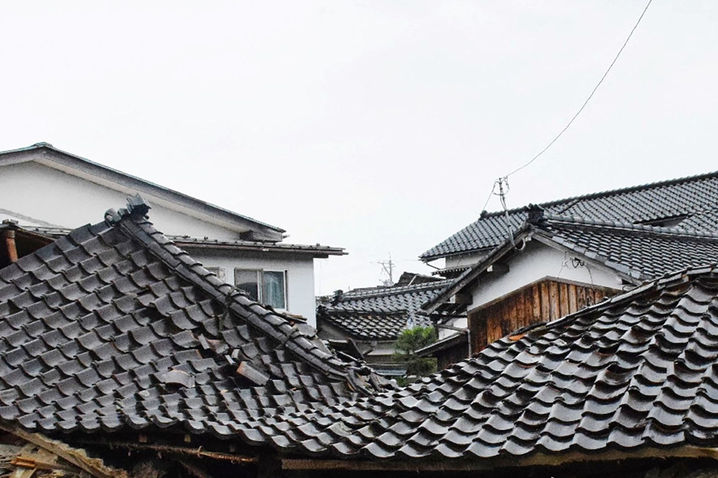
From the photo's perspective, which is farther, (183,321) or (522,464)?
(183,321)

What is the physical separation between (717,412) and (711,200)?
23946mm

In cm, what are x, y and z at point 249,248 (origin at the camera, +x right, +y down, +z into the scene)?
(-215, 21, 2225)

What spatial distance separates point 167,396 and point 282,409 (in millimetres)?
1213

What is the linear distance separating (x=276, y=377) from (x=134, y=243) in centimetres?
318

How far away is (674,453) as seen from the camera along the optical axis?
7726 mm

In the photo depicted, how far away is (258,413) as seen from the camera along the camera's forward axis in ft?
38.0

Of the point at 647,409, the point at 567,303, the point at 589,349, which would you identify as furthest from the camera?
the point at 567,303

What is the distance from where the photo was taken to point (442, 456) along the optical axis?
8.84 metres

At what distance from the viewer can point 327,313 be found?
28.9 m

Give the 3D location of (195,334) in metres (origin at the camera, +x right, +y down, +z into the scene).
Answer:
(-1.93, 1.15, 13.23)

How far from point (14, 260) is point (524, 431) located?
883 centimetres

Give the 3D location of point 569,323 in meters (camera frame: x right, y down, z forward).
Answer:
(2.15, 0.86, 10.91)

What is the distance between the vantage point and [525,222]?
21.1 meters

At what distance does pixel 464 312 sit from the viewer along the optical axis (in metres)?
23.2

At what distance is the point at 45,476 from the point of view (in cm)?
1073

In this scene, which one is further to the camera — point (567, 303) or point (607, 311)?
point (567, 303)

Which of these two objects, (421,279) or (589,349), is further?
(421,279)

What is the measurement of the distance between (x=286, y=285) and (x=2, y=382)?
457 inches

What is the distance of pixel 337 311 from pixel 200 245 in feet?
34.9

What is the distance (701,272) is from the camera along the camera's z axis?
1034cm

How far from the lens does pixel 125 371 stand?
12.2 metres

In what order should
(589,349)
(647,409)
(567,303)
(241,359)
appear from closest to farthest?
(647,409), (589,349), (241,359), (567,303)
